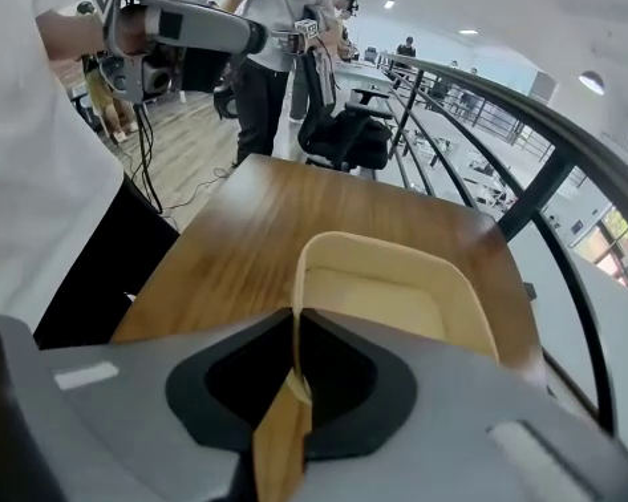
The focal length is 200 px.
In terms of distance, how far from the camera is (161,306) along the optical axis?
0.205 m

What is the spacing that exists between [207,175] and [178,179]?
0.253 metres

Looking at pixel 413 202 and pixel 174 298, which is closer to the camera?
pixel 174 298

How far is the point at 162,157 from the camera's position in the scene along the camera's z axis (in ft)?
4.981

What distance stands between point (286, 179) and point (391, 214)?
20.7 centimetres

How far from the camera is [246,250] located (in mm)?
268

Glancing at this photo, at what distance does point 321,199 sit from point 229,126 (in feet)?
7.876

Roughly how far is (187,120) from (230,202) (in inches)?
110.06

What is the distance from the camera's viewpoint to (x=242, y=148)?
1.061 meters

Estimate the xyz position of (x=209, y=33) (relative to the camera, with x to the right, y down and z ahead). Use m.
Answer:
(-0.070, -0.141, 0.075)

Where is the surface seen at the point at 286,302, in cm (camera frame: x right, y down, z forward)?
(-3.2, 6.1, 23.8)

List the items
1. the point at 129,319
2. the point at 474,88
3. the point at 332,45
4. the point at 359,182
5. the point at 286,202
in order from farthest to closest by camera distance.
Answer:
1. the point at 332,45
2. the point at 474,88
3. the point at 359,182
4. the point at 286,202
5. the point at 129,319

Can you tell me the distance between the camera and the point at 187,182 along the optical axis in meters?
1.382

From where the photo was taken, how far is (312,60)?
692mm

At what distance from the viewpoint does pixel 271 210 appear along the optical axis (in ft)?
1.036

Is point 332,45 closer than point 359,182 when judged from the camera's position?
No

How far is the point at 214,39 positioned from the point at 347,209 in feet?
0.976

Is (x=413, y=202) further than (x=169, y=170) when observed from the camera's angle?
No

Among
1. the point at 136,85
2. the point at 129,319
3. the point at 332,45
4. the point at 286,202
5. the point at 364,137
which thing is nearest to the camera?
the point at 136,85

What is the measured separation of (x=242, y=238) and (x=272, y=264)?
61mm

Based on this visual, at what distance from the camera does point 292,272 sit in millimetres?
261

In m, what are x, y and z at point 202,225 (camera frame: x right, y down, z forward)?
(-0.169, -0.035, 0.277)

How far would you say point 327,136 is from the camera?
1.047 meters
